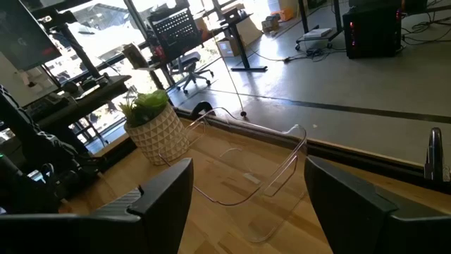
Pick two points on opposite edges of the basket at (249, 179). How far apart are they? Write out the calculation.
True span ~ 20.9 cm
Edge pixels: (209, 199), (274, 130)
Span in pixels = sqrt((274 - 209)**2 + (199 - 130)**2) = 95 px
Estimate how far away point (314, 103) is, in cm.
222.4
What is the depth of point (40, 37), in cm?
92.2
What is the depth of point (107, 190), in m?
0.602
